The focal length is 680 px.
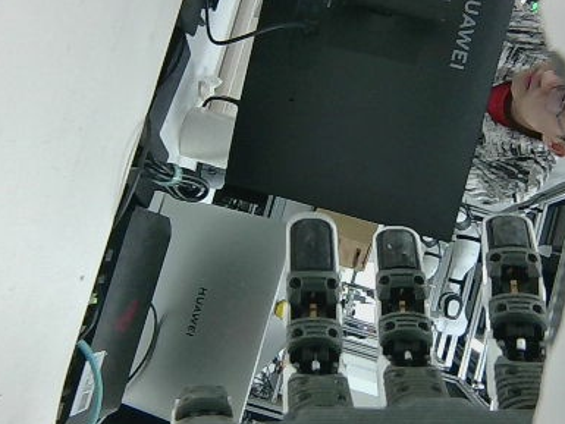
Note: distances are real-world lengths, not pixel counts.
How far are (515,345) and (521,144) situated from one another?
119.9 centimetres

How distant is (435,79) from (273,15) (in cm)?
23.1

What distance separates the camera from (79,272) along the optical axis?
2.051 ft

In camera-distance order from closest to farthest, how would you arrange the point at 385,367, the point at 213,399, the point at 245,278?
the point at 213,399 < the point at 385,367 < the point at 245,278

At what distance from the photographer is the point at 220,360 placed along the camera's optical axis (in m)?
0.964

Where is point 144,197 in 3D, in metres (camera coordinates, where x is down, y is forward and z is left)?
(-0.019, 0.881, 0.173)

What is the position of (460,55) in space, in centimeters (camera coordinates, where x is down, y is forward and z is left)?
(-19.5, 82.8, -22.0)

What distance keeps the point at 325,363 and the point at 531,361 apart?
61 millimetres

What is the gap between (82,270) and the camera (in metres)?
0.631

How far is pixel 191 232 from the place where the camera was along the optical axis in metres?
1.026

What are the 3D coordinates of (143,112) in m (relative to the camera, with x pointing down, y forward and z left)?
(-0.095, 0.667, 0.132)

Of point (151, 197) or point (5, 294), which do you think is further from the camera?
point (151, 197)

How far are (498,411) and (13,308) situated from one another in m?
0.475

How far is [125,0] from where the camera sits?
566 mm

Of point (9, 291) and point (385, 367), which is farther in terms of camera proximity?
point (9, 291)

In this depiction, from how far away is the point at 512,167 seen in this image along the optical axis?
133.1 centimetres

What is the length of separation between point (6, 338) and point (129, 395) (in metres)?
0.515

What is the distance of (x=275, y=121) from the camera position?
0.904 m

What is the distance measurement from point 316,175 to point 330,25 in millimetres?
193

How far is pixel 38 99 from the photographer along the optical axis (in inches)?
19.00

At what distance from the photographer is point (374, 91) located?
0.858m

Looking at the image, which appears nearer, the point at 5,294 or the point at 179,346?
the point at 5,294

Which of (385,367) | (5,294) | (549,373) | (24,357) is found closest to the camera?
(549,373)
